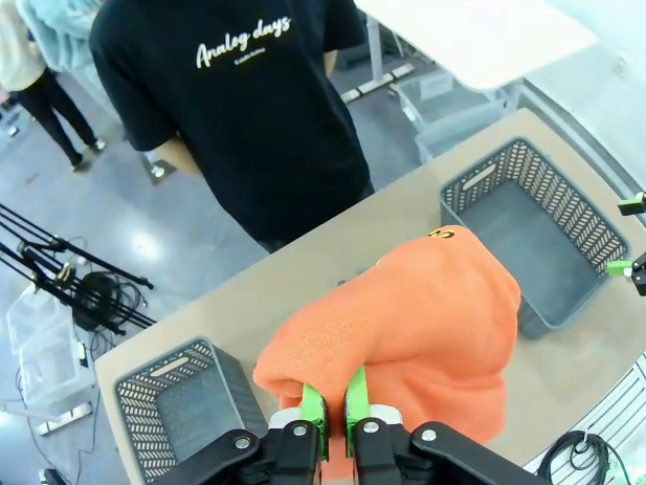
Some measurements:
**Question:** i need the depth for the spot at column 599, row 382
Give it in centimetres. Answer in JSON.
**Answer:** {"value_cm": 50.4}

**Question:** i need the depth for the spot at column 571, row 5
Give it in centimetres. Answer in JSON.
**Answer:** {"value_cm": 122.5}

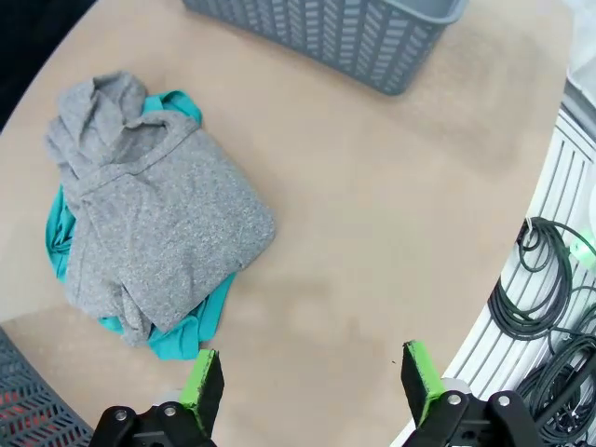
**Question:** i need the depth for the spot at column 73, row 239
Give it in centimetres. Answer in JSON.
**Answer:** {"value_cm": 23.8}

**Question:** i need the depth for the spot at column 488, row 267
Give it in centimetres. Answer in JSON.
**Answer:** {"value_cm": 27.8}

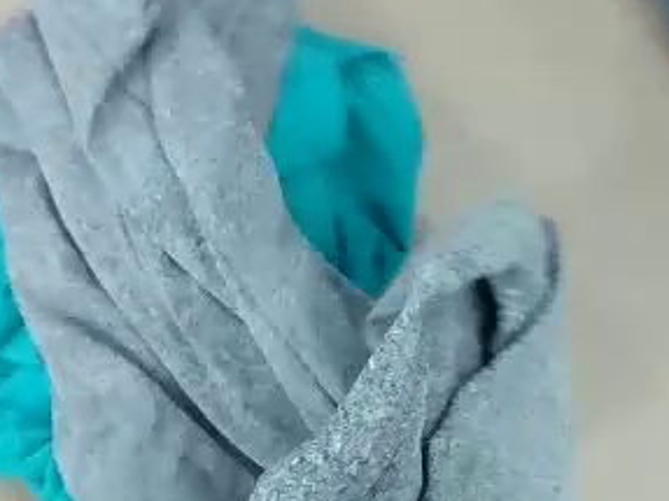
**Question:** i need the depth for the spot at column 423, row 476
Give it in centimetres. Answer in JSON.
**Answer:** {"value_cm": 13.4}

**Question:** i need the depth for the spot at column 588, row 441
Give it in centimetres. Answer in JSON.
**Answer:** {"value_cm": 31.2}

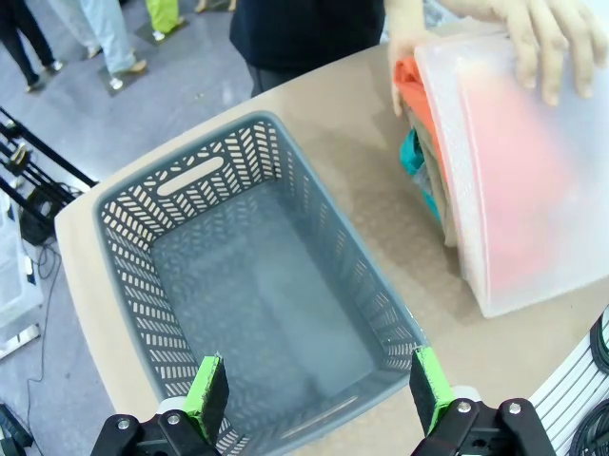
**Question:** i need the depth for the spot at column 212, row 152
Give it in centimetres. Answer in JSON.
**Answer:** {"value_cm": 36.1}

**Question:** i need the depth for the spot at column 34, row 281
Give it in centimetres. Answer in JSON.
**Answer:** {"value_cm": 126.1}

